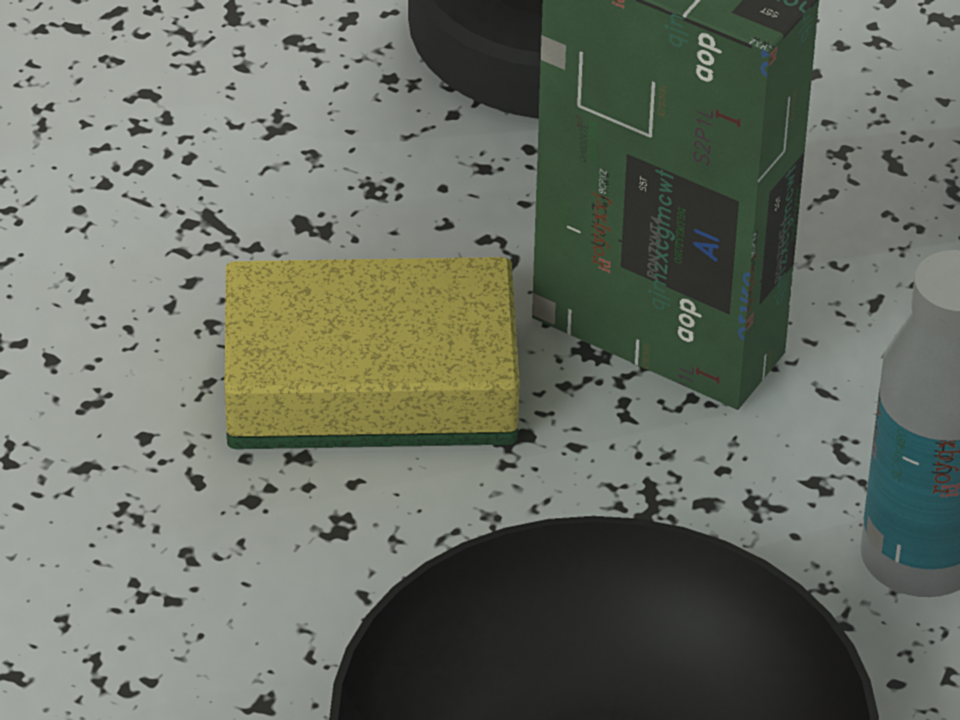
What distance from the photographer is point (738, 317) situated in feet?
4.946

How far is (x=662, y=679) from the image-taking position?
1.438 meters

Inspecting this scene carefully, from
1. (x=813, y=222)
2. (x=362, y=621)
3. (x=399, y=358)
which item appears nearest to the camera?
(x=362, y=621)

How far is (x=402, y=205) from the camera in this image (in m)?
1.618

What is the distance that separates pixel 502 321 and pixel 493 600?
0.132m

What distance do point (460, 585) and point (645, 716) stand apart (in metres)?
0.079

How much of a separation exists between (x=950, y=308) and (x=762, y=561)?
11.4 cm

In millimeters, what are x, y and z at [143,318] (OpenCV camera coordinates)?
(-129, -16, 1570)

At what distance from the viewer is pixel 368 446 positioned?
1523mm

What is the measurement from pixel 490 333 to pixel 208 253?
5.37 inches

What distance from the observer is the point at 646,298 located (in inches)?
60.20

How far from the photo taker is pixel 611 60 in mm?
1460

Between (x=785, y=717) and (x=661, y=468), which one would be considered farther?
(x=661, y=468)

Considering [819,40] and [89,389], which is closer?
[89,389]

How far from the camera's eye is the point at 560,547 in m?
1.442

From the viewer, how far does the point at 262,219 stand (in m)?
1.611

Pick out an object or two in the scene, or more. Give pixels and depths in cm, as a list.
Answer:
- sponge (370,353): 151.3 cm

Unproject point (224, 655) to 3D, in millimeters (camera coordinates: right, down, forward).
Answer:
(-90, 104, 1451)
